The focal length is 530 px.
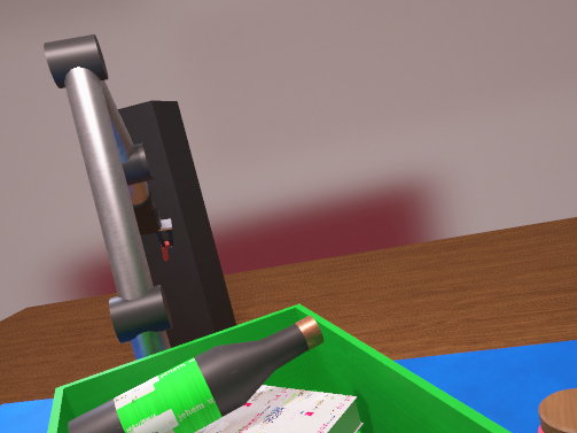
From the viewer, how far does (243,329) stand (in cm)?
66.4

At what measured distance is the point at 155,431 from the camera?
1.470 ft

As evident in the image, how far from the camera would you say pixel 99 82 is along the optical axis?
774 millimetres

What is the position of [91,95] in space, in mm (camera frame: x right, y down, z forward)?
(-270, -165, 754)

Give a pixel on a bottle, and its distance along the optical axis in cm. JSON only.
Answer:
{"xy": [181, 401], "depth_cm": 45.6}

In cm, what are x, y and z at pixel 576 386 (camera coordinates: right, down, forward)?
(31.7, 18.7, 56.9)

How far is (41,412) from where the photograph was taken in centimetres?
85.1

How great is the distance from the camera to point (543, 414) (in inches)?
14.14

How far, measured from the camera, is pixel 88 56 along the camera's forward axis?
0.755 meters

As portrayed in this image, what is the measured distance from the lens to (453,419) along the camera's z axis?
38.0 centimetres

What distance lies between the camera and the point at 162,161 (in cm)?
290.0
